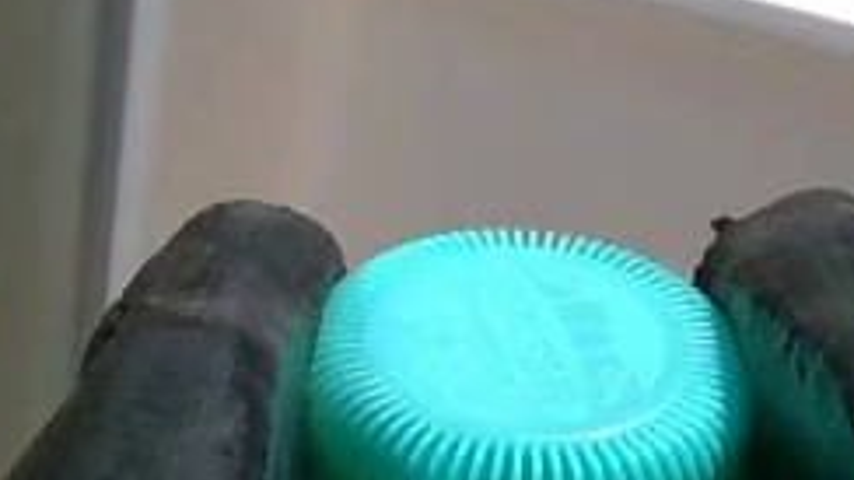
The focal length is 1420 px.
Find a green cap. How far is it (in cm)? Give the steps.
Position in the image: (523, 394)
Edge pixels: (313, 458), (736, 458)
Size in the image = 736 - 313 = 423 px
Actual size ≈ 2.5 cm
Distance from the camera = focal length * actual size / size in the image = 1420 * 2.5 / 423 = 8.4 cm
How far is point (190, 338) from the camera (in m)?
0.077
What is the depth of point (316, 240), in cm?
9.5
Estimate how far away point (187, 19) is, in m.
0.342
